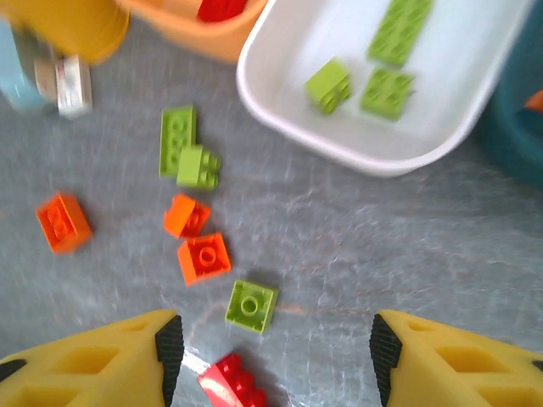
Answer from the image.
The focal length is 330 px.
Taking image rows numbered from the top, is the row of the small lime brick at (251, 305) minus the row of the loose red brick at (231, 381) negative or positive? negative
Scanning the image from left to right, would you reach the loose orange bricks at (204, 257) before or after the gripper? before
